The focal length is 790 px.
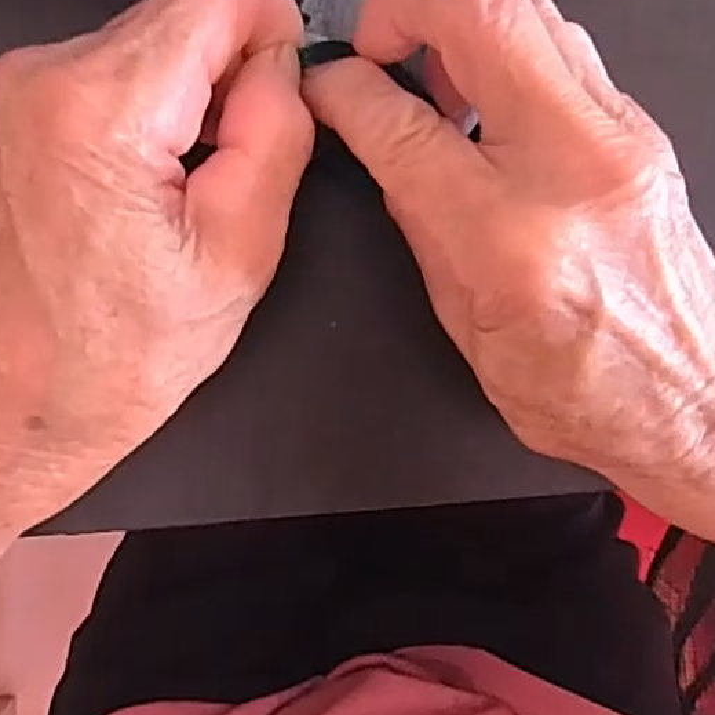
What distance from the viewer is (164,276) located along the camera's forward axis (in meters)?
0.165

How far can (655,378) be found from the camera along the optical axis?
0.177 metres

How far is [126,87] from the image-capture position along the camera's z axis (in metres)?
0.155

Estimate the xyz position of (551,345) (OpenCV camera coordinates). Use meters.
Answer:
(0.042, -0.003, 0.167)

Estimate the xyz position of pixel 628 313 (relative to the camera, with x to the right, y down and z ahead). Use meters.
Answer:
(0.059, -0.010, 0.166)

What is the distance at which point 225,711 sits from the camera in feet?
1.309

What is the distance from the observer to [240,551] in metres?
0.438

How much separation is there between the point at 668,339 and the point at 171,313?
4.28 inches

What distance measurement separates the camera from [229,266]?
0.174m

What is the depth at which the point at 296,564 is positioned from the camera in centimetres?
44.0

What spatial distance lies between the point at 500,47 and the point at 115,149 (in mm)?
79

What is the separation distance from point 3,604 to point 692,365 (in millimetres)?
1036

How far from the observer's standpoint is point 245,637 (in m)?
0.432

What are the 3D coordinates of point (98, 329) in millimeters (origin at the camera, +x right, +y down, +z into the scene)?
(-51, -7, 165)

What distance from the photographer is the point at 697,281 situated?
0.582 ft

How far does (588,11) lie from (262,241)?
0.449 ft
